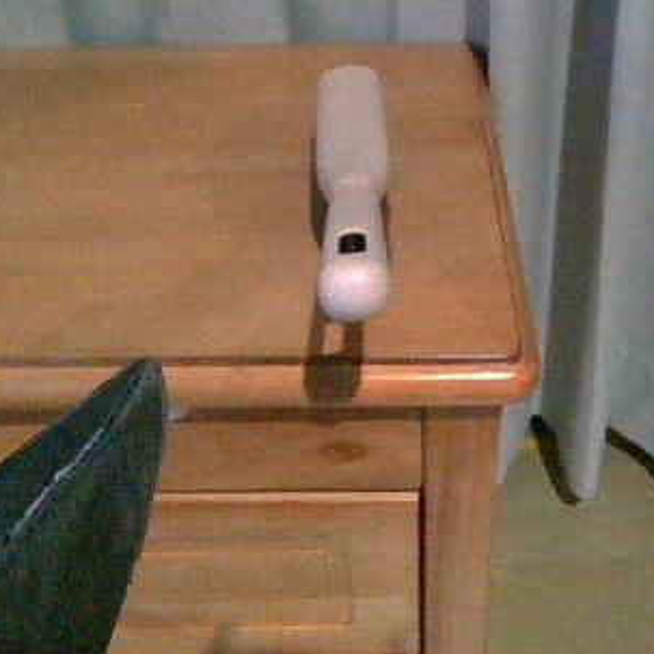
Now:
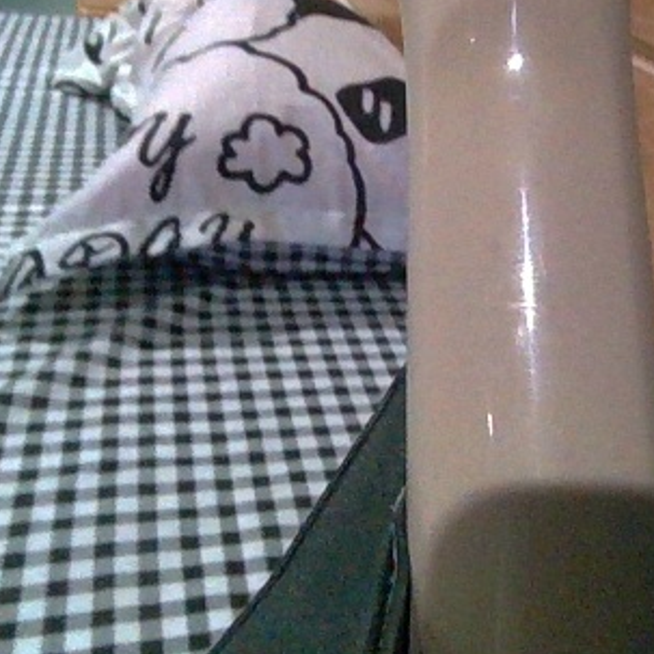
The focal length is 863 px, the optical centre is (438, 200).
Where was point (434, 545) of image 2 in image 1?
moved
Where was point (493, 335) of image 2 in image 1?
moved
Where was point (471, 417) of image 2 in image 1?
moved
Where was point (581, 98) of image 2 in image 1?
moved
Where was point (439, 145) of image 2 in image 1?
moved
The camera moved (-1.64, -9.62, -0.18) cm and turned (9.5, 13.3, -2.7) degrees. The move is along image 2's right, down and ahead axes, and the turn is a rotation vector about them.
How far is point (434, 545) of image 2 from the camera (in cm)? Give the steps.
Match in image 1: it moved, so can't triangulate
Depth by eye ≈ 7.0 cm
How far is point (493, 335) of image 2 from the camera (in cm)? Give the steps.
Match in image 1: it moved, so can't triangulate
Depth by eye ≈ 7.3 cm
